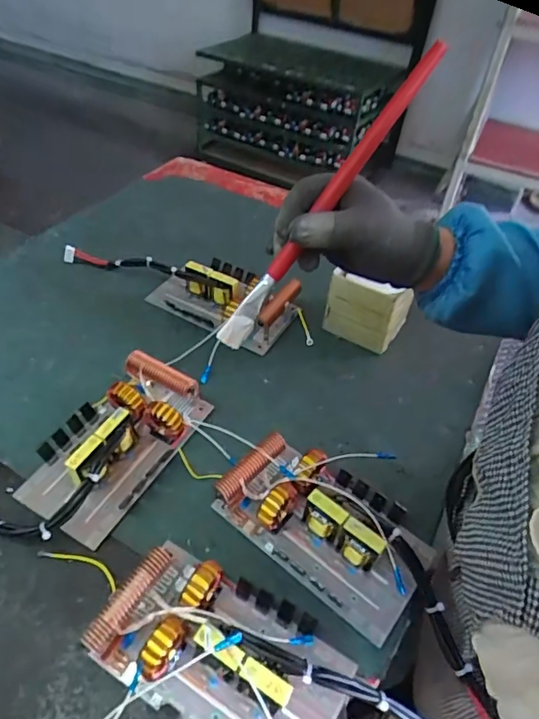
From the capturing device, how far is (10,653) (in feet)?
1.563

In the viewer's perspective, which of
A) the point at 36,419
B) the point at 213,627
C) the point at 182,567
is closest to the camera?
the point at 213,627

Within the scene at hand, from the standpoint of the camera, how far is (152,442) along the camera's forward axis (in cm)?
63.8

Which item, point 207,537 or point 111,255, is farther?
point 111,255

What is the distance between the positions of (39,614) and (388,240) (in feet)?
1.596

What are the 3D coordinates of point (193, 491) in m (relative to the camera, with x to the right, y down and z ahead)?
(-0.089, 0.156, 0.593)

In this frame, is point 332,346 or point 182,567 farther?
point 332,346

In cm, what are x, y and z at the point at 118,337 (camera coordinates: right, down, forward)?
(-23.6, -3.4, 78.8)

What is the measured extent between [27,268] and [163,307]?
0.970 ft

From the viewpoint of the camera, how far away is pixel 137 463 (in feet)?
2.003

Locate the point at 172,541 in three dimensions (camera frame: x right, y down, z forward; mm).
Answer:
(-106, 200, 552)

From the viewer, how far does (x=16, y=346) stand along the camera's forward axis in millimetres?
748

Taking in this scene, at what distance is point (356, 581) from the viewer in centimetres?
52.6

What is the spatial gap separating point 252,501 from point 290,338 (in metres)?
0.299

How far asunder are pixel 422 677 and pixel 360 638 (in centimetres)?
26.1

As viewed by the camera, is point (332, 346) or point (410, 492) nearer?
point (410, 492)

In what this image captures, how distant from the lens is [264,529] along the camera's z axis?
1.834 feet

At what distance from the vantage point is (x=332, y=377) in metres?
0.753

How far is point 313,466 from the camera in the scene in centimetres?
56.9

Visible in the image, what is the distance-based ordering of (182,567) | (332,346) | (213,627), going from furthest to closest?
(332,346), (182,567), (213,627)

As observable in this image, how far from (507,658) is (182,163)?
4.089 feet

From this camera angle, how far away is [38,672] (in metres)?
0.466

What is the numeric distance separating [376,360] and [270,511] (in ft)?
1.104
